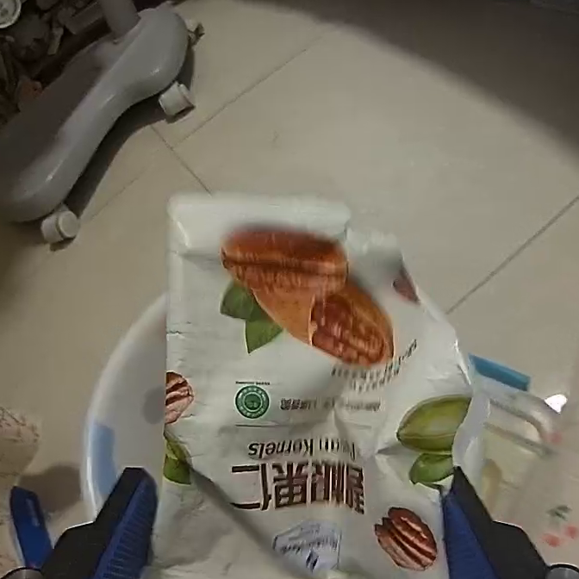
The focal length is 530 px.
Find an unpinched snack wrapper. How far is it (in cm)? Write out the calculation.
Location: (314, 382)
Edge pixels: (164, 415), (454, 436)
Apparent span = sqrt((454 - 164)^2 + (436 - 415)^2) = 291 px
True span ≈ 6.2 cm
Distance from the camera = focal length * true span / apparent span = 530 * 6.2 / 291 = 11.3 cm
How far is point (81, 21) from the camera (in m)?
1.190
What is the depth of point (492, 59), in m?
0.681
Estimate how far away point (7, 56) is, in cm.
116.6
